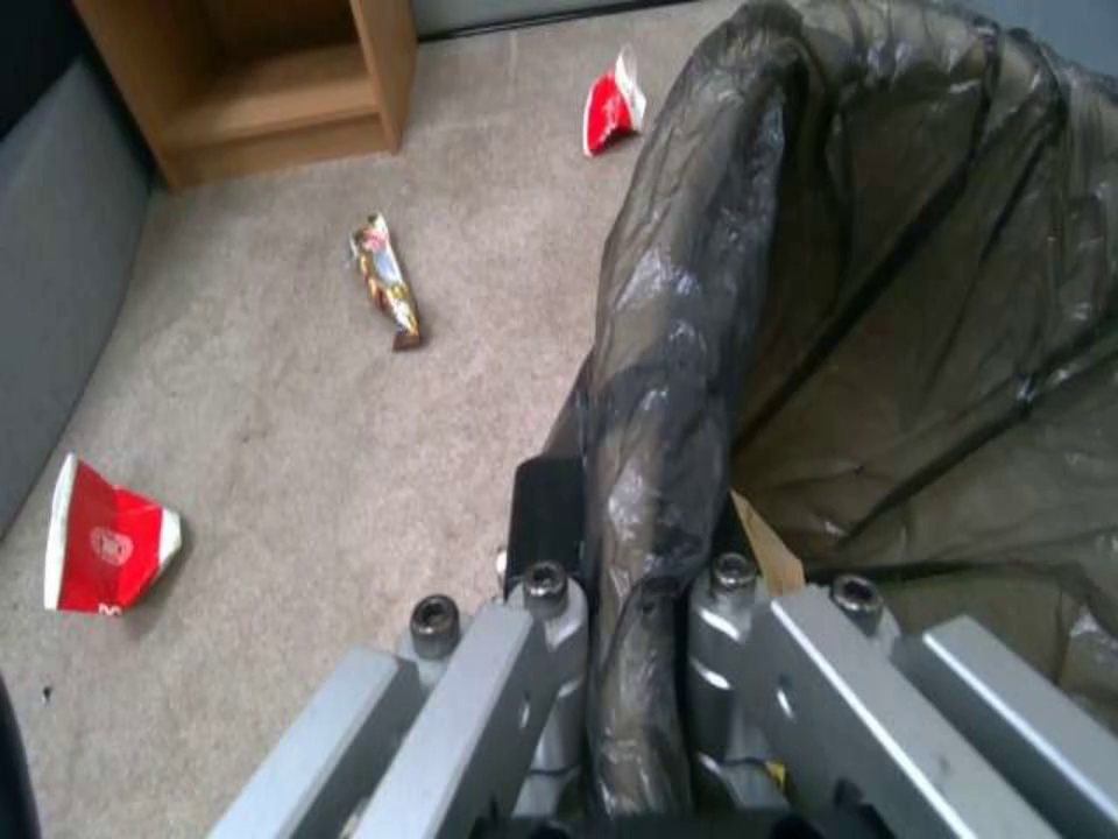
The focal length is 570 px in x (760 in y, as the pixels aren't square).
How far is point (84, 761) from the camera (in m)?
0.511
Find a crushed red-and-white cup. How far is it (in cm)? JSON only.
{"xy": [114, 540], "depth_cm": 58.3}
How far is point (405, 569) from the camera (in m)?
0.574
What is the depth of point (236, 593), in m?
0.579
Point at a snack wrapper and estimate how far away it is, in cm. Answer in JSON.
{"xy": [370, 242], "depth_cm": 78.8}
